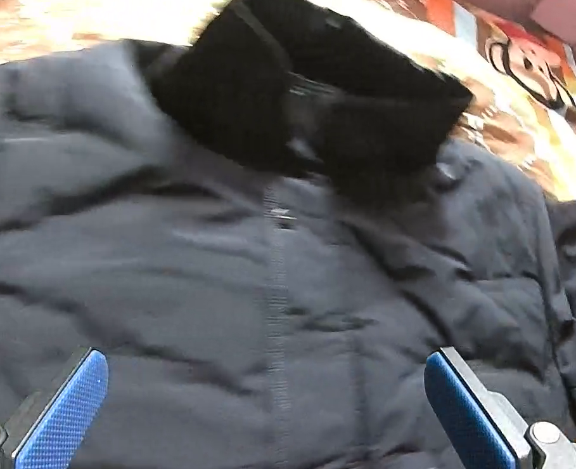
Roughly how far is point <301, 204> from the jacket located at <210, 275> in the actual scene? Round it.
10 centimetres

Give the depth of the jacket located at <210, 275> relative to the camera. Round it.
23 centimetres

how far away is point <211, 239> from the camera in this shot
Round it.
24 centimetres

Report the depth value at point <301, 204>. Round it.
29 centimetres

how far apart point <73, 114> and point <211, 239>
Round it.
13 centimetres

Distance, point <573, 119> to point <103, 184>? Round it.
106 centimetres

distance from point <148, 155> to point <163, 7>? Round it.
25 centimetres

